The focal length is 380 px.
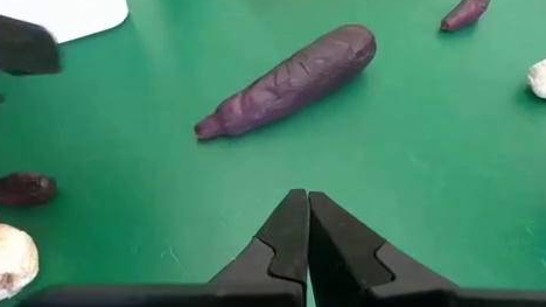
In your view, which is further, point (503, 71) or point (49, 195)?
point (503, 71)

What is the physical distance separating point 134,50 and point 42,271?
199mm

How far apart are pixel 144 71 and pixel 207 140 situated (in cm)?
9.6

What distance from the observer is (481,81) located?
0.321 metres

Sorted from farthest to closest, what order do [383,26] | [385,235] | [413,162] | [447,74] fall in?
1. [383,26]
2. [447,74]
3. [413,162]
4. [385,235]

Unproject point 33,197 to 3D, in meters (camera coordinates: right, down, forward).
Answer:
(-0.160, 0.029, 0.252)

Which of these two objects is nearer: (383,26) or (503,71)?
(503,71)

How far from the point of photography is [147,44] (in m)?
0.347

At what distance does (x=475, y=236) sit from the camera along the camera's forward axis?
248mm

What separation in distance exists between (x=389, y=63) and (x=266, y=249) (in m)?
0.299

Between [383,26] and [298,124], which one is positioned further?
[383,26]

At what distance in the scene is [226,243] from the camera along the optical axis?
24.6 cm

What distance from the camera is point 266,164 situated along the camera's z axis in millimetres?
278

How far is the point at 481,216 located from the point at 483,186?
0.97 inches

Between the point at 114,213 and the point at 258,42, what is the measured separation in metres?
0.194

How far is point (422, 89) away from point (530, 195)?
11.3 centimetres

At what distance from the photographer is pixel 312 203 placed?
3.74 inches

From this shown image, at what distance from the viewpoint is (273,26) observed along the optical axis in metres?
0.360

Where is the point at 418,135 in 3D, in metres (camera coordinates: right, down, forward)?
(0.112, -0.014, 0.291)

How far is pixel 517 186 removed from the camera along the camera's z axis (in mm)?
266

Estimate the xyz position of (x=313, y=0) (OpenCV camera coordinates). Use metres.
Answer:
(0.041, -0.157, 0.381)

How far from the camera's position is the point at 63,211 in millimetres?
259

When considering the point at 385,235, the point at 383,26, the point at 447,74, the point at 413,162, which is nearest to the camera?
the point at 385,235
